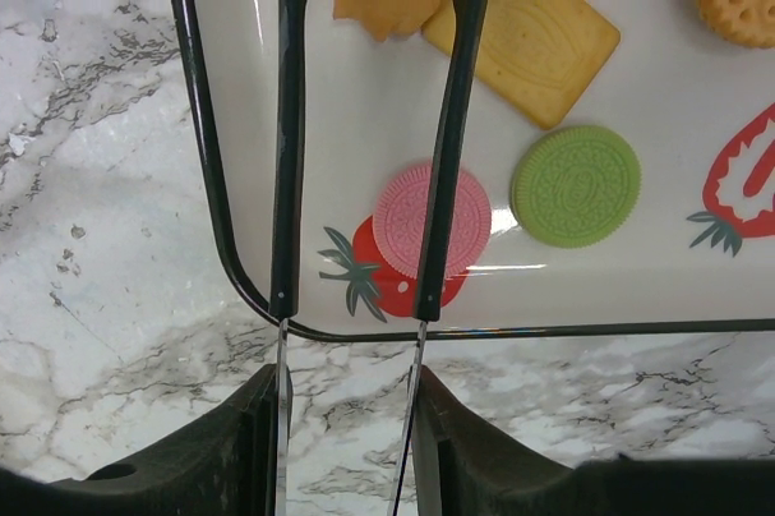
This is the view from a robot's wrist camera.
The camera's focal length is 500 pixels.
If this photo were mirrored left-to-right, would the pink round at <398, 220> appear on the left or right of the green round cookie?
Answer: Right.
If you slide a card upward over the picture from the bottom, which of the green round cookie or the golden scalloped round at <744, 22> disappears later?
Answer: The golden scalloped round.
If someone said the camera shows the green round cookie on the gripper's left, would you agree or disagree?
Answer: Disagree.
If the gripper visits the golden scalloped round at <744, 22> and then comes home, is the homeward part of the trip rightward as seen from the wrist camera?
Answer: No.
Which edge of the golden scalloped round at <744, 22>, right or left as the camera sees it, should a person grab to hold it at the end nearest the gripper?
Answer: Left.
